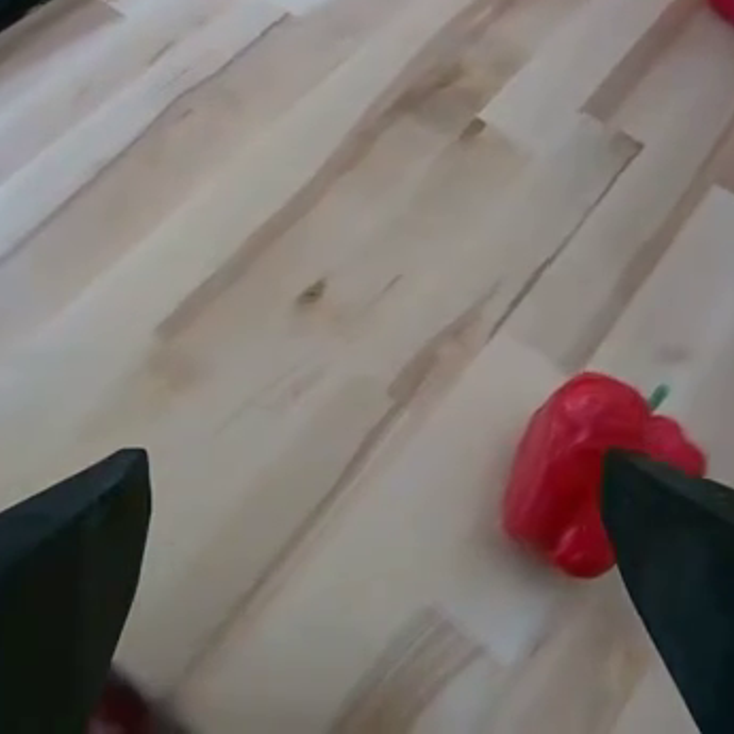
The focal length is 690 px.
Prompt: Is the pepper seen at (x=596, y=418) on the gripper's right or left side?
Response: Right

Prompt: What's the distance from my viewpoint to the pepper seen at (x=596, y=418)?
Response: 25.8 centimetres

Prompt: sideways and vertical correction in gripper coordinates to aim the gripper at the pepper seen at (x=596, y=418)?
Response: Right by 9.5 centimetres / down by 5.4 centimetres

